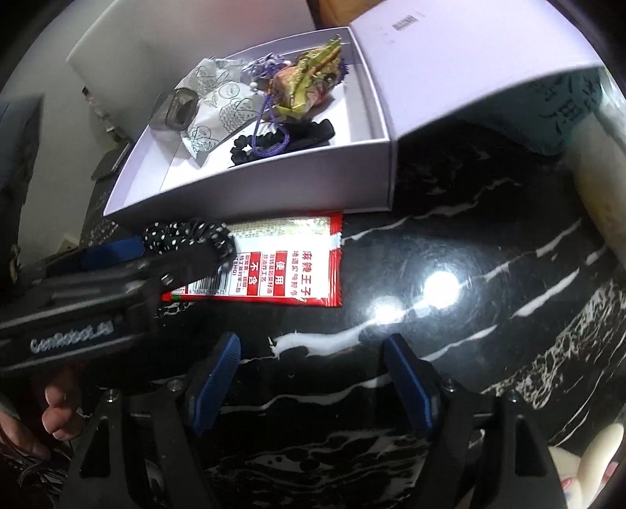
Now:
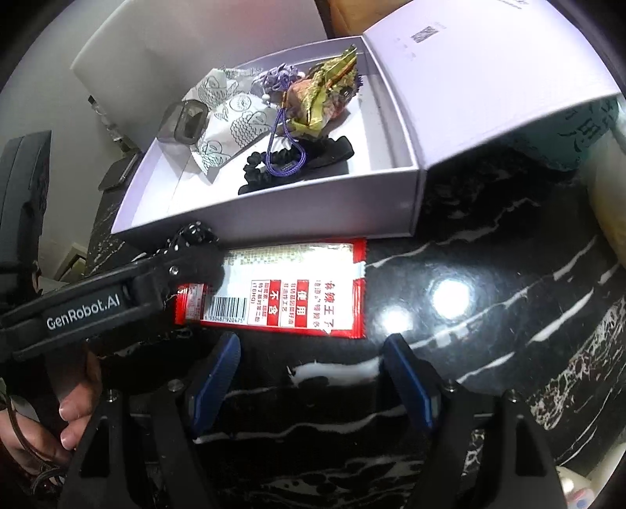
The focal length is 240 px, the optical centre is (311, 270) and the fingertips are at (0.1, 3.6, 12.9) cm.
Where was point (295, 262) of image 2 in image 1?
[275, 235]
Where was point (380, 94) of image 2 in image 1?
[364, 81]
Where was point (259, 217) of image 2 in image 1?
[243, 191]
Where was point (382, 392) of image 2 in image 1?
[362, 363]
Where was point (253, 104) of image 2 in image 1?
[241, 91]
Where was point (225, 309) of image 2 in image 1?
[208, 283]
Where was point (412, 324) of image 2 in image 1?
[391, 294]
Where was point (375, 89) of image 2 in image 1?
[360, 77]
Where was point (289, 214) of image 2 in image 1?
[269, 187]
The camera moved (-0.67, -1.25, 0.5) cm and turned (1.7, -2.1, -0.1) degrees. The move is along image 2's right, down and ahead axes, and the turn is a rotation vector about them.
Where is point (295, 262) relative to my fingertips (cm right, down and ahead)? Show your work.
Same point in image 1: (275, 235)
Lens distortion: small
Corrected for the turn = (275, 235) rotated by (-1.7, 2.1, 0.1) degrees = (284, 242)
Parallax in y = 242 - 262 = -20 px
Pixels from centre = 242 - 270 = -28 px
Depth = (focal length × move down - pixels from centre × move ahead) / parallax = (240 × (-1.25) - (-28) × 0.5) / (-20) = (-300 - (-14)) / (-20) = -286 / (-20) = 14.3 cm
Right of the camera = (x - centre x) × depth / focal length = (295 - 311) × 14.3 / 240 = -1.0 cm
Down from the camera = (y - centre y) × depth / focal length = (262 - 270) × 14.3 / 240 = -0.5 cm
Offset = (right, down, depth) - fingertips = (-1.0, -0.5, 14.3) - (0.1, 3.6, 12.9) = (-1.1, -4.1, 1.4) cm
Between the fingers? no
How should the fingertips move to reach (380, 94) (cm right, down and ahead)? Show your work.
Same point in image 1: (364, 81)
Lens distortion: too large to triangulate
Estimated depth ≈ 16.2 cm
Right of the camera ≈ 5.9 cm
Down from the camera ≈ -15.3 cm
Offset = (right, down, depth) - fingertips = (5.9, -15.3, 16.2) - (0.1, 3.6, 12.9) = (5.8, -18.9, 3.3) cm
Between the fingers? no
